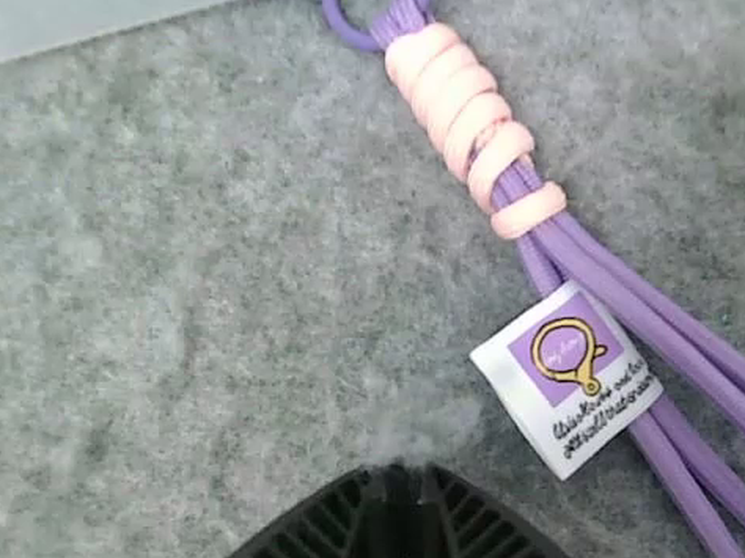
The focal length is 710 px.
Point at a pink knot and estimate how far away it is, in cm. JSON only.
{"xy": [464, 96], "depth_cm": 13.7}
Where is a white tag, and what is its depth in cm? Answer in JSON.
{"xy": [566, 381], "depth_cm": 13.0}
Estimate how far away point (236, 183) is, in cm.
14.1
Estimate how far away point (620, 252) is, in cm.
14.1
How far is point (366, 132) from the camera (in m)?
0.143
